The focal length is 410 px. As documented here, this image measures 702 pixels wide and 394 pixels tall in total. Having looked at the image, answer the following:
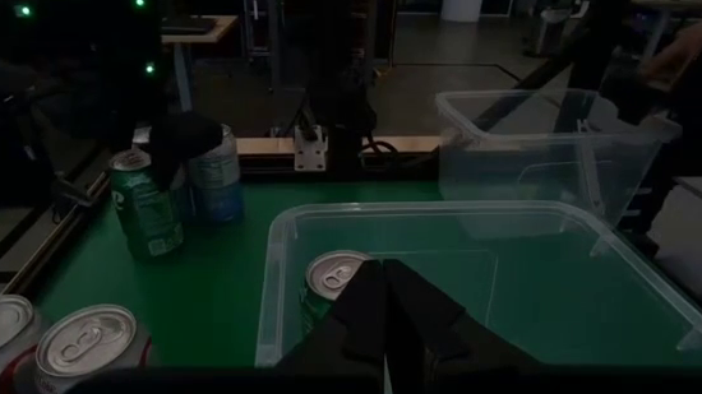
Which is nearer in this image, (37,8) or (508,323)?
(37,8)

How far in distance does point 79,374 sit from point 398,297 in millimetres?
236

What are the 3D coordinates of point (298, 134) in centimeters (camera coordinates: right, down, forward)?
(-9.4, -10.9, 72.9)

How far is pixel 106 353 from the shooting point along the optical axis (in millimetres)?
244

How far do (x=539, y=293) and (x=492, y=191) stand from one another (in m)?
0.19

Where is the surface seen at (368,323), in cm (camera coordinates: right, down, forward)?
(0.3, 2.2, 7.0)

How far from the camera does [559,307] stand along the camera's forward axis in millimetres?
365

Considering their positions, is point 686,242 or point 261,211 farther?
point 686,242

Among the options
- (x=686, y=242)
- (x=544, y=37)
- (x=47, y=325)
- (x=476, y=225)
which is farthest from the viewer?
(x=544, y=37)

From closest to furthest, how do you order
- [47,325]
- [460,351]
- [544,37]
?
[460,351] < [47,325] < [544,37]

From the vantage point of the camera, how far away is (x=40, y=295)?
0.44 m

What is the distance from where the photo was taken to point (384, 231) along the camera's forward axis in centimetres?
34.3

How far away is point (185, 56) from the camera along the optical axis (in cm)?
237.3

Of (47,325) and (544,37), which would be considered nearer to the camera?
(47,325)

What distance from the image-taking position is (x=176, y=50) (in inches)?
91.36

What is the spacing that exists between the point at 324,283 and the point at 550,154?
351 millimetres

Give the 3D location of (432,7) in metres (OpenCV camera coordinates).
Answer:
(1.038, -2.445, 5.407)

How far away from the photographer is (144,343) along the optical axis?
0.845 ft

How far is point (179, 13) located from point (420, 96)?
6.403ft

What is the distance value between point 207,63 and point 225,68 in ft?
0.56

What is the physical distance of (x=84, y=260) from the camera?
489 mm

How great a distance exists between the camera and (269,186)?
660mm

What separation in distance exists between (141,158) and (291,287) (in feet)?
0.87
